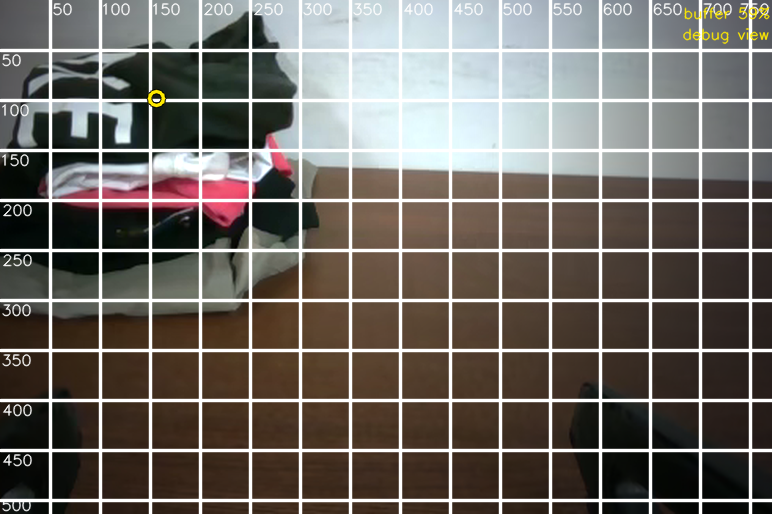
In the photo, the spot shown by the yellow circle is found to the left of the gripper.
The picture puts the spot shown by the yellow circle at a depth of 39.9 centimeters.
